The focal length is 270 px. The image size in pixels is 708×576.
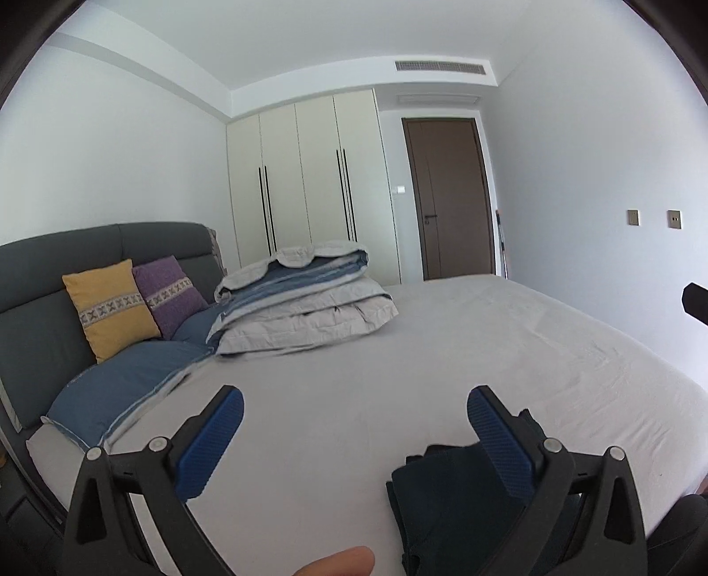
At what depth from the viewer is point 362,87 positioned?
2225 mm

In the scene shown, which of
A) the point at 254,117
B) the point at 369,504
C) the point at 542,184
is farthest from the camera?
the point at 254,117

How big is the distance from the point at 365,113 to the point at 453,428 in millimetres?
3015

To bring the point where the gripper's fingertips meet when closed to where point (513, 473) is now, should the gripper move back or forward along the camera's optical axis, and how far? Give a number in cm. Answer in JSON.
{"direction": "back", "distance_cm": 6.8}

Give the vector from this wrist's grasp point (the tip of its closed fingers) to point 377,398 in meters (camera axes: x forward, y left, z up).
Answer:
(0.467, -0.053, -0.178)

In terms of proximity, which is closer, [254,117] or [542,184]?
[542,184]

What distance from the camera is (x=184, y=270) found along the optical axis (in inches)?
62.41

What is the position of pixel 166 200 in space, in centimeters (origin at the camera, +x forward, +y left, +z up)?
(171.0, 153.4, 86.2)

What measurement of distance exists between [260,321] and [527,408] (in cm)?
89.0

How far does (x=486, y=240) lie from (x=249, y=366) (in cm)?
314.8

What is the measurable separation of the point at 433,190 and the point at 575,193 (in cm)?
183.8

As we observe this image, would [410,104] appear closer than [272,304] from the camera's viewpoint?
No

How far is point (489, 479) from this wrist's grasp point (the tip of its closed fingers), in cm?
35.5

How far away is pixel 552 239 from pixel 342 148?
2.274 metres

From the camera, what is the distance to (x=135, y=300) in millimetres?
1039

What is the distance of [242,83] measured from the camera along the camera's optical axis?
7.222ft

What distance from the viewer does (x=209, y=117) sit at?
215.3cm

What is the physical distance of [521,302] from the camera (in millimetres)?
1027

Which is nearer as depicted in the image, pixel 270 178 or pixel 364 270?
pixel 364 270

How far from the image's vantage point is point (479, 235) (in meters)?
3.047

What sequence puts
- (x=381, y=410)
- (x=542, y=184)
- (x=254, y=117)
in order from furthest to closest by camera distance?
1. (x=254, y=117)
2. (x=542, y=184)
3. (x=381, y=410)

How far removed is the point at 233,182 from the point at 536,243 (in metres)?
3.341

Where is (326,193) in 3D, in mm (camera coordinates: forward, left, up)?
(2747, 298, 1207)

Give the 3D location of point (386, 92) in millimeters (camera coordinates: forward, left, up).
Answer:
(2362, -372, 2412)

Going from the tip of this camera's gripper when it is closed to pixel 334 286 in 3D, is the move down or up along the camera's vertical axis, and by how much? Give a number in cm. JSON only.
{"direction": "up", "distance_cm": 10.6}

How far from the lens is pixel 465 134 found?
270.2cm

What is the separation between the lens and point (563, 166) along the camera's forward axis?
145.3 cm
